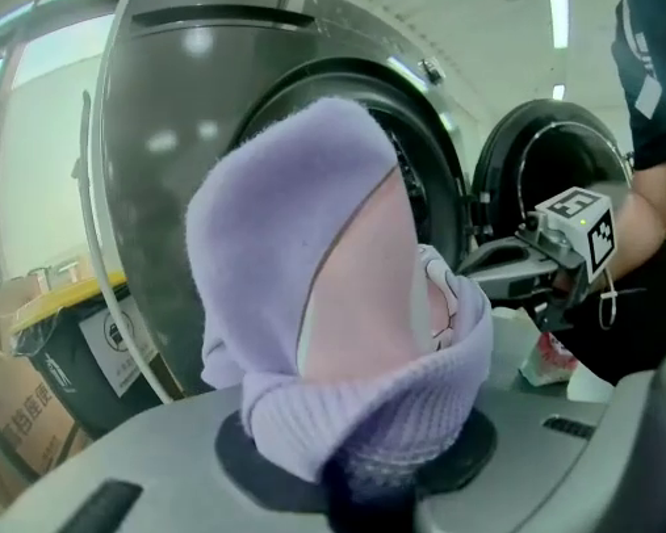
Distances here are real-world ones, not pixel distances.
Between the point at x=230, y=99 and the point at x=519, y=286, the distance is 29 cm.
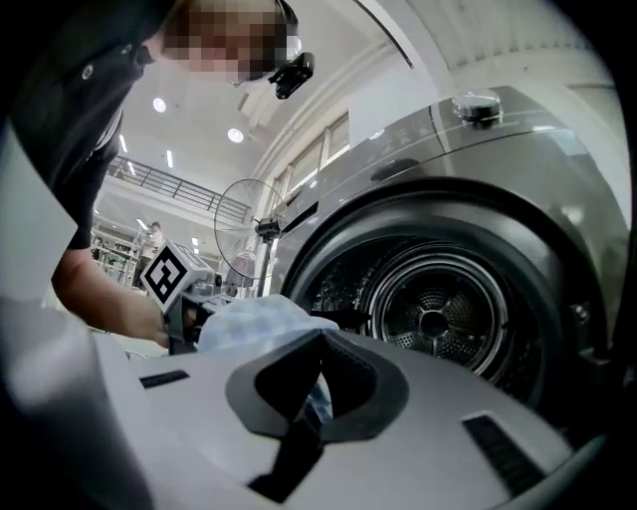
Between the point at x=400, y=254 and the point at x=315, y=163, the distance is 294 cm.
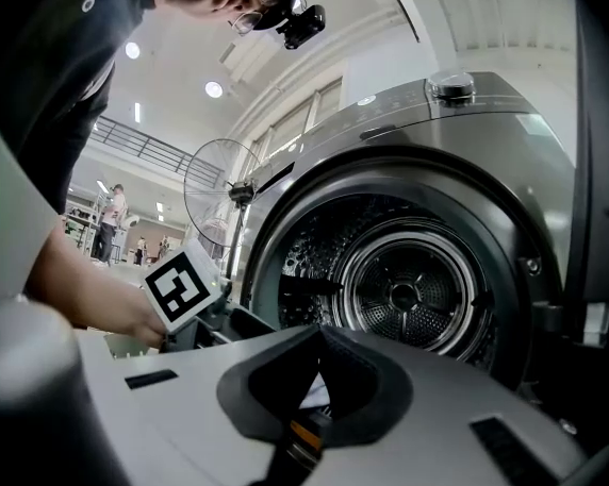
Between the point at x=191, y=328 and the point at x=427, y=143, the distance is 30 cm.
